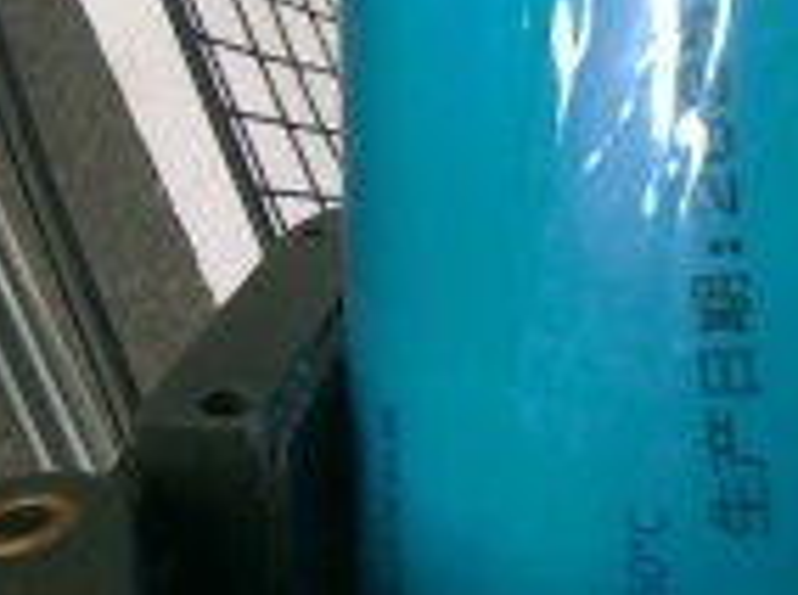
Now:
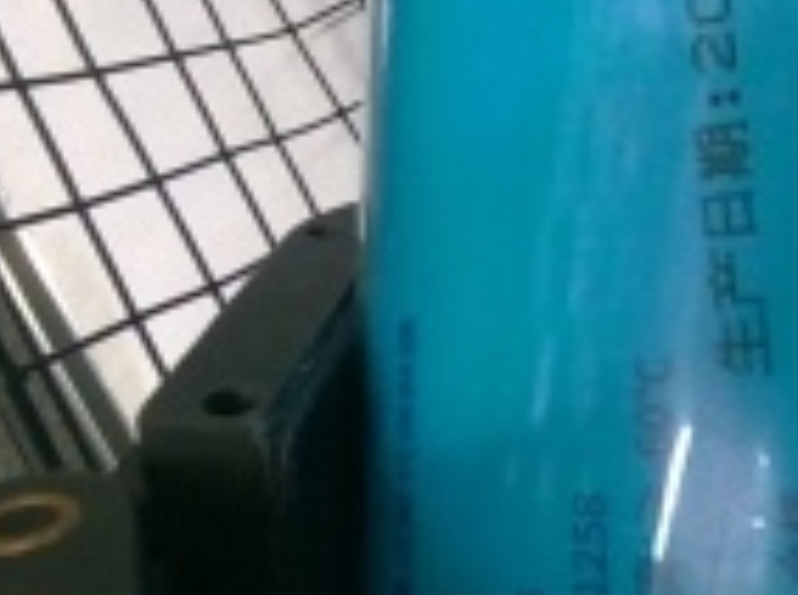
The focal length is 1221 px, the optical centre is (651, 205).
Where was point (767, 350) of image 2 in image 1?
moved
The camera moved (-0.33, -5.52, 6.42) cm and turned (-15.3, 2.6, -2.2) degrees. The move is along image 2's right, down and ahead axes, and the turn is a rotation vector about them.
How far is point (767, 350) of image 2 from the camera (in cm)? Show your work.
Match in image 1: it moved, so can't triangulate
Estimated depth ≈ 5.4 cm
